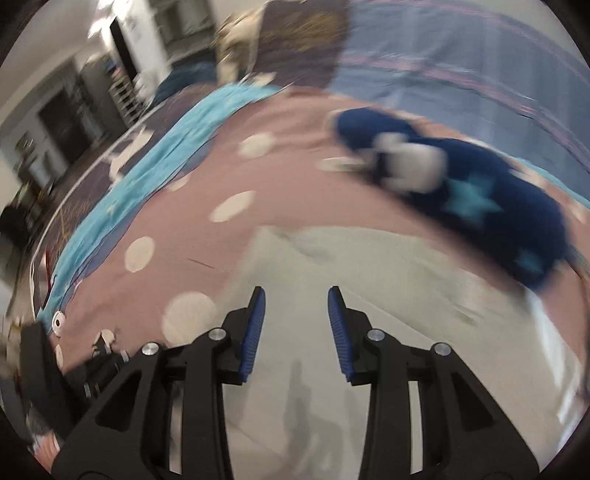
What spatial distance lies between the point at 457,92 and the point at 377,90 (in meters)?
0.278

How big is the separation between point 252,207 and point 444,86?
703mm

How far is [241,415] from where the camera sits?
0.495ft

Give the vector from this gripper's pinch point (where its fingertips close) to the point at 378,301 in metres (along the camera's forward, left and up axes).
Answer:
(0.068, -0.077, -0.025)

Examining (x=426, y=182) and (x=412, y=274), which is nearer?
(x=412, y=274)

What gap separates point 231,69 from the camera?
88.0 cm

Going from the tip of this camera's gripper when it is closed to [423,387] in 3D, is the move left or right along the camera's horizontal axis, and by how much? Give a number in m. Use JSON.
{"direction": "right", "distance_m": 0.044}

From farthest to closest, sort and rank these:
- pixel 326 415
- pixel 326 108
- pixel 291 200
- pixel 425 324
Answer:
pixel 326 108
pixel 291 200
pixel 425 324
pixel 326 415

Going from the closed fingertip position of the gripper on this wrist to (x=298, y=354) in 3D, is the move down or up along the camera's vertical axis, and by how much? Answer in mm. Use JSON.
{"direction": "down", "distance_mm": 68}

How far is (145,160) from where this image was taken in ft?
1.564

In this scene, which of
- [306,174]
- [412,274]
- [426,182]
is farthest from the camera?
[306,174]

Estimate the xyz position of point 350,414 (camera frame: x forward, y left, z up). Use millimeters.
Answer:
(141, -46, -147)

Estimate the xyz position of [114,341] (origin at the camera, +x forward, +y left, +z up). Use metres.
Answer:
(0.229, 0.268, -0.157)

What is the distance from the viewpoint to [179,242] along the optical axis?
0.318 meters

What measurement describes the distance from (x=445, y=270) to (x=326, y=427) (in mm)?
186

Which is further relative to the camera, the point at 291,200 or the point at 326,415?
the point at 291,200

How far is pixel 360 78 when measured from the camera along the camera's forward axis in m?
0.636

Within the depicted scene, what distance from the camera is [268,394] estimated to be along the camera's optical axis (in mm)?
162

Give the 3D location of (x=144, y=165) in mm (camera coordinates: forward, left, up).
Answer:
(465, 381, 176)

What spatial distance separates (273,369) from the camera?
17.6 centimetres

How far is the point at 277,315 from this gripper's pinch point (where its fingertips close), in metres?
0.089

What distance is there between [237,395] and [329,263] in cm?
16.0

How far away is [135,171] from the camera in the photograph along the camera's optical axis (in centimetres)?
45.9

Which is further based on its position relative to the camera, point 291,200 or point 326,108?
point 326,108

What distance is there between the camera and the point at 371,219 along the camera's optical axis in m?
0.260

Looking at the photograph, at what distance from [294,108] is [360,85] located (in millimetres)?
354

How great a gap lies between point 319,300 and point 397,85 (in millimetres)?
729
